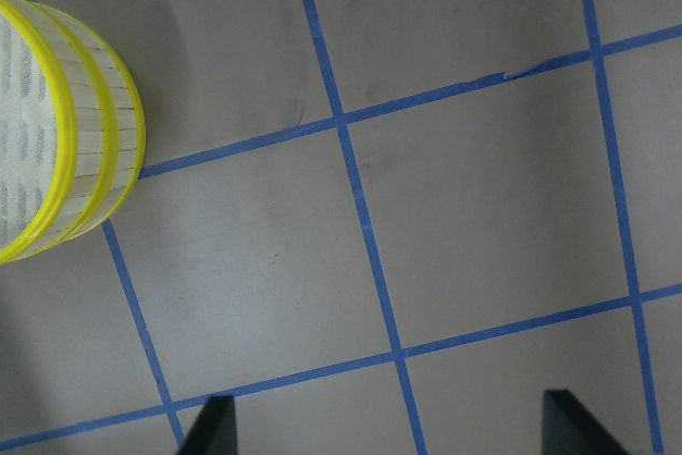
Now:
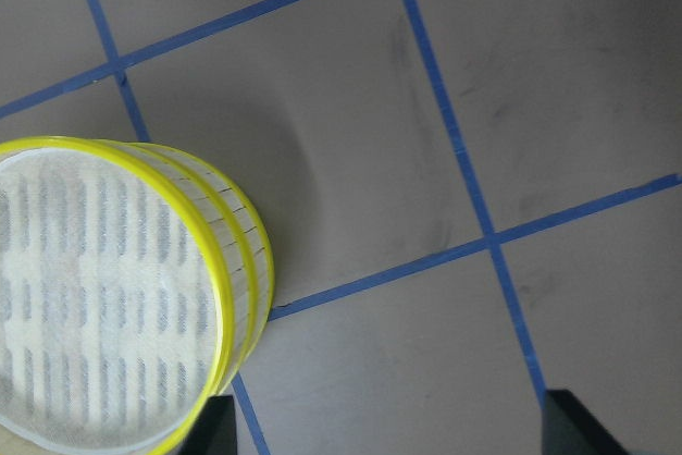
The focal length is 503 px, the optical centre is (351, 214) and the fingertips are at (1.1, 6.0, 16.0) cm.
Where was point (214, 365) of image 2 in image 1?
[53, 184]
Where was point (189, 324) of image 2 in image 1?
[46, 154]
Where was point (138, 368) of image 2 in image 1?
[1, 191]
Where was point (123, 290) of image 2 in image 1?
out of view
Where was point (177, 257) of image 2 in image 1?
[37, 93]
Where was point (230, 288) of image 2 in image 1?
[73, 118]
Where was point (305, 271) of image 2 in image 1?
[174, 136]
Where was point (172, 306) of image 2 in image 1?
[32, 137]
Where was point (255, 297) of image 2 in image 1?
[112, 141]
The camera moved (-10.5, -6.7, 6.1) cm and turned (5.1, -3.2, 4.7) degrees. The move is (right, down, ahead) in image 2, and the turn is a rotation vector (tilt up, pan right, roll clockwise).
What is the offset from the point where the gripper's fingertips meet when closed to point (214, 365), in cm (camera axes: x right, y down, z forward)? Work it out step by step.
In image 1: (53, 184)
Lens distortion: small
Without the rotation = (53, 184) rotated by (-5.1, 3.2, -4.7) degrees = (90, 252)
Disparity in x = 90 - 214 = -124 px
Pixels from centre = 90 - 351 = -261 px
Depth = (focal length × move right - pixels from centre × move ahead) / disparity = (503 × (-10.5) - (-261) × 6.1) / (-124) = (-5281.5 - (-1592.1)) / (-124) = -3689.4 / (-124) = 29.8 cm
Right of the camera = (x - centre x) × depth / focal length = (214 - 351) × 29.8 / 503 = -8.1 cm
Down from the camera = (y - centre y) × depth / focal length = (365 - 214) × 29.8 / 503 = 8.9 cm
Offset = (right, down, depth) - fingertips = (-8.1, 8.9, 29.8) - (1.1, 6.0, 16.0) = (-9.2, 2.9, 13.8) cm
Between the fingers? no
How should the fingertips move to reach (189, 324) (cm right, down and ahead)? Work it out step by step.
In image 1: (46, 154)
Lens distortion: small
Without the rotation = (46, 154) rotated by (-5.1, 3.2, -4.7) degrees = (82, 223)
Disparity in x = 82 - 189 = -107 px
Pixels from centre = 82 - 351 = -269 px
Depth = (focal length × move right - pixels from centre × move ahead) / disparity = (503 × (-10.5) - (-269) × 6.1) / (-107) = (-5281.5 - (-1640.9)) / (-107) = -3640.6 / (-107) = 34.0 cm
Right of the camera = (x - centre x) × depth / focal length = (189 - 351) × 34.0 / 503 = -11.0 cm
Down from the camera = (y - centre y) × depth / focal length = (324 - 214) × 34.0 / 503 = 7.4 cm
Offset = (right, down, depth) - fingertips = (-11.0, 7.4, 34.0) - (1.1, 6.0, 16.0) = (-12.1, 1.4, 18.0) cm
Between the fingers? no
